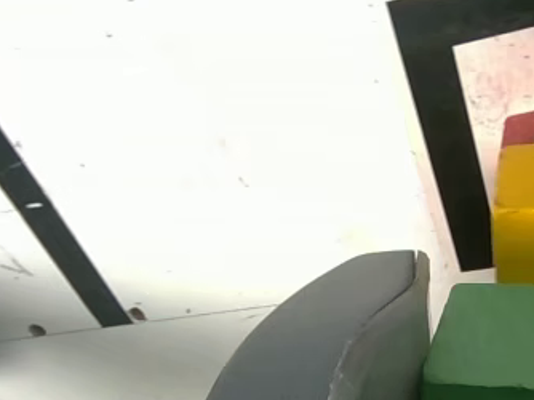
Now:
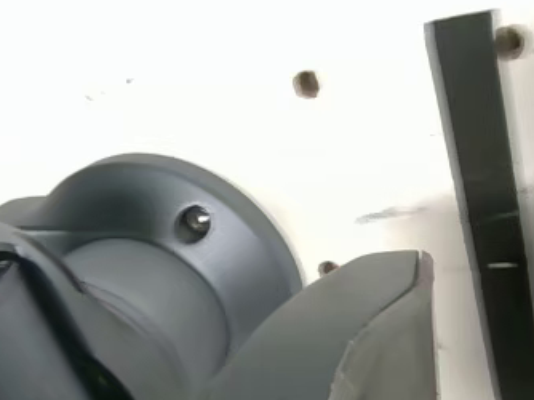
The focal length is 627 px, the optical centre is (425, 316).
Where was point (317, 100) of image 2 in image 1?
out of view
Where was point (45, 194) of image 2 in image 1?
out of view
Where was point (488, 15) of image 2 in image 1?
out of view
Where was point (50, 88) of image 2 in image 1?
out of view
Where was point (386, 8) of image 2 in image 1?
out of view
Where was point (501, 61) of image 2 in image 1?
out of view
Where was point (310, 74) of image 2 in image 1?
out of view
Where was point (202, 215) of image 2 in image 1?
out of view
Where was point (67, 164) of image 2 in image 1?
out of view
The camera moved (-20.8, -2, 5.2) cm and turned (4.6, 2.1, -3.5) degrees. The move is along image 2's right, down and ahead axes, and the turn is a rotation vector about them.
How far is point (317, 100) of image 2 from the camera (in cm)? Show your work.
Match in image 1: out of view, so can't triangulate
Depth ≈ 19.9 cm
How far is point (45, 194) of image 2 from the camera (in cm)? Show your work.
Match in image 1: out of view, so can't triangulate
Depth ≈ 23.4 cm
